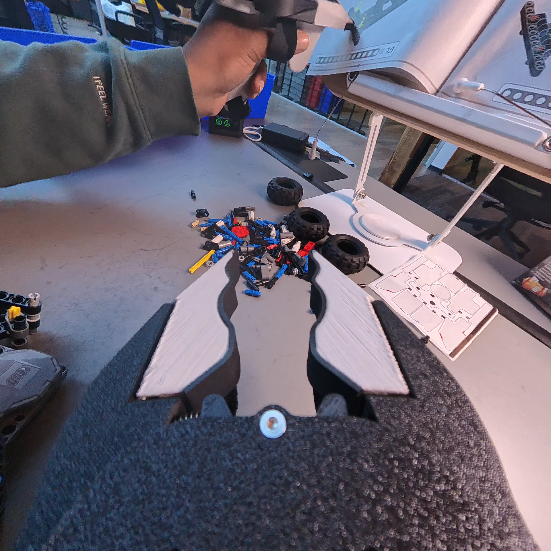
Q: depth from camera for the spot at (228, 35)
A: approximately 22.3 cm
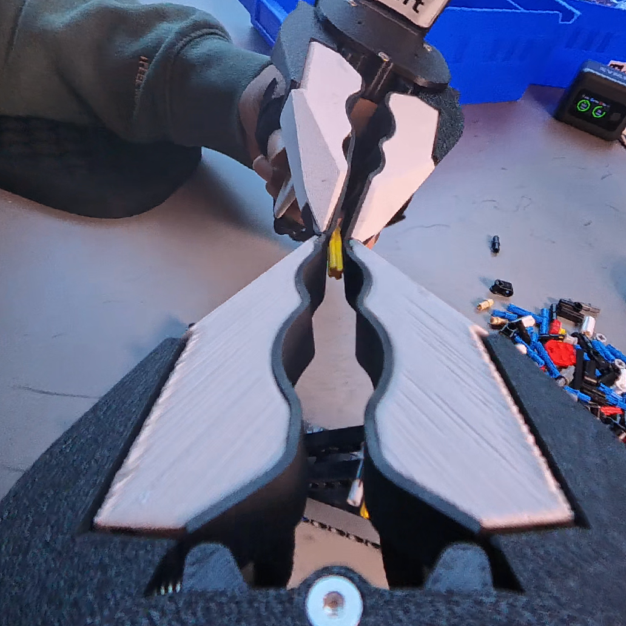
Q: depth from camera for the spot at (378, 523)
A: approximately 7.8 cm
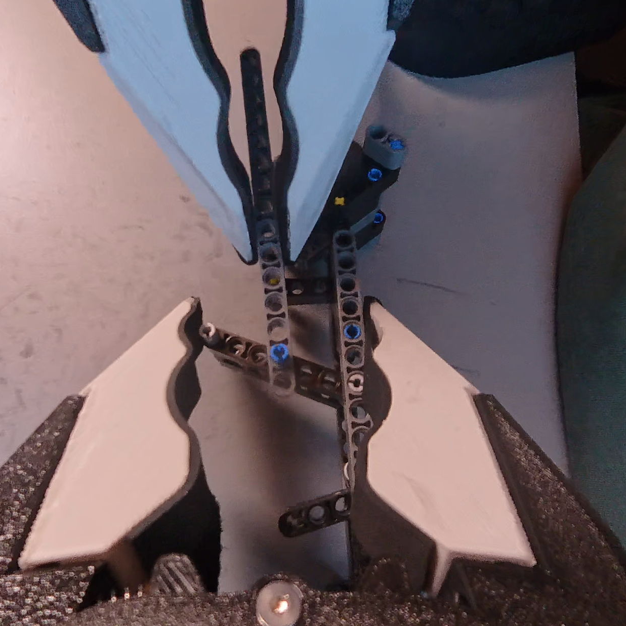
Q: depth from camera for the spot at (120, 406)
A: approximately 8.5 cm
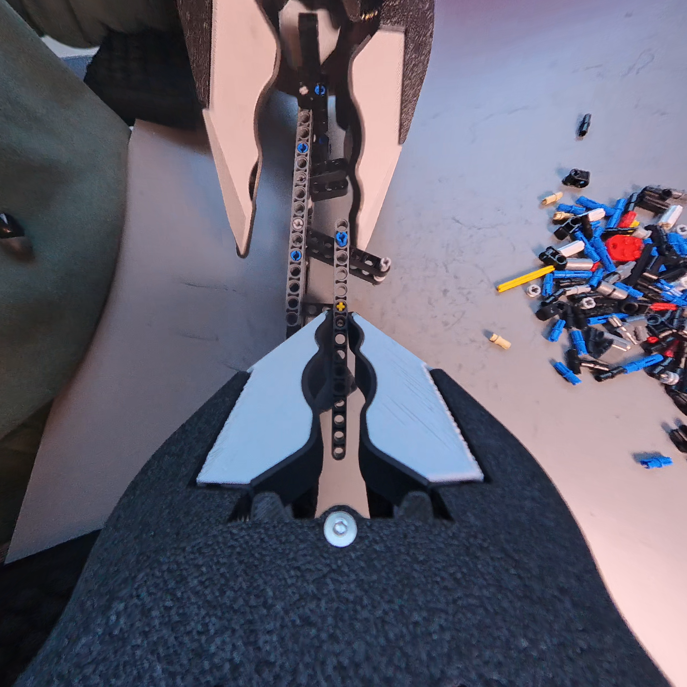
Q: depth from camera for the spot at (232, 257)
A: approximately 21.0 cm
